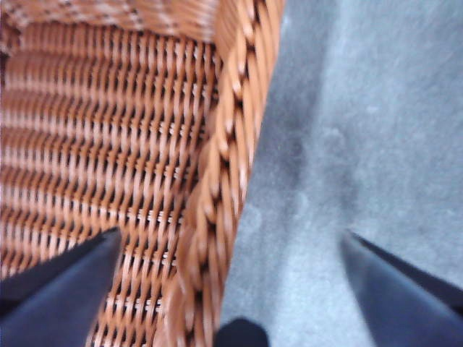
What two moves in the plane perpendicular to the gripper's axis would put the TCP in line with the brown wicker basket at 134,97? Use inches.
Shift 2.1 inches left and 1.8 inches up.
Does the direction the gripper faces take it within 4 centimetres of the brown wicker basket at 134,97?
no
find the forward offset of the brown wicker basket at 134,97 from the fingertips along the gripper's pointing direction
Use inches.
I'd say 2.4 inches.
